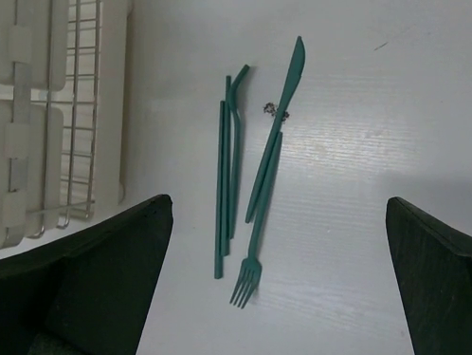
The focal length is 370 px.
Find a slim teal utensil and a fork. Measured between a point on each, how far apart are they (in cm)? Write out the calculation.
Slim teal utensil: at (297, 65), depth: about 35.4 cm
Fork: at (250, 270), depth: about 37.8 cm
Gap across the image: about 20.8 cm
Depth gap = 37.8 - 35.4 = 2.4 cm
Total distance = sqrt(gap across the image^2 + depth gap^2) = sqrt(20.8^2 + 2.4^2) = 20.9 cm
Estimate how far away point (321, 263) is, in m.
0.35
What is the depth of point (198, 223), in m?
0.41
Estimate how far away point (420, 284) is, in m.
0.11
